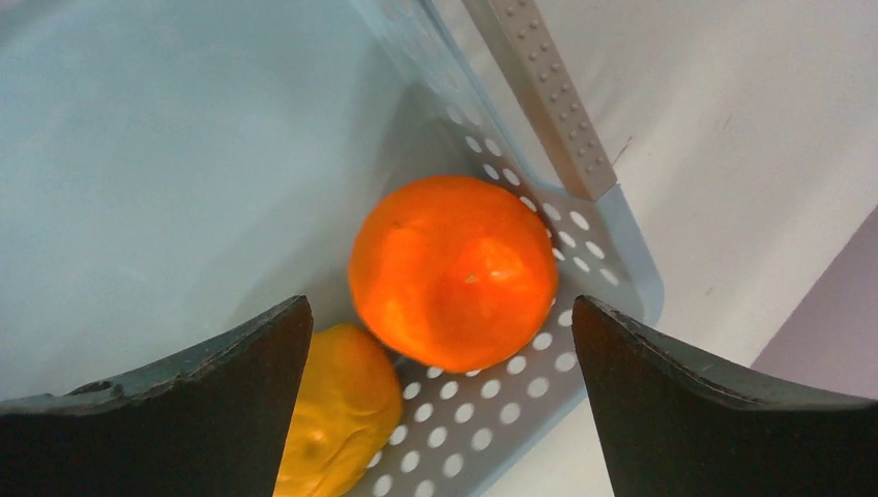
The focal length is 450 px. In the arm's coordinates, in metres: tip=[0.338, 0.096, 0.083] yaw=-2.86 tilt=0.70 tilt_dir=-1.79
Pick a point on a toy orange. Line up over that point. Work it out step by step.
Toy orange: at (452, 273)
Spot straight below the gripper: (430, 291)
Error right in the picture ≈ 0.008 m
Error up in the picture ≈ 0.005 m
Picture right, in the arm's axes = (cos(yaw), sin(yaw)) = (cos(-2.86), sin(-2.86)) = (-0.961, -0.278)
Picture up, in the arm's axes = (-sin(yaw), cos(yaw)) = (0.278, -0.961)
Move = error right × picture right + error up × picture up = 0.008 × (-0.961, -0.278) + 0.005 × (0.278, -0.961) = (-0.006, -0.007) m
Target = tip + move = (0.338, 0.096) + (-0.006, -0.007) = (0.332, 0.089) m
Distance to move = √((-0.006)² + (-0.007)²) = 0.009 m
Lined up before moving (within 0.02 m)? 0.009 < 0.02, so yes
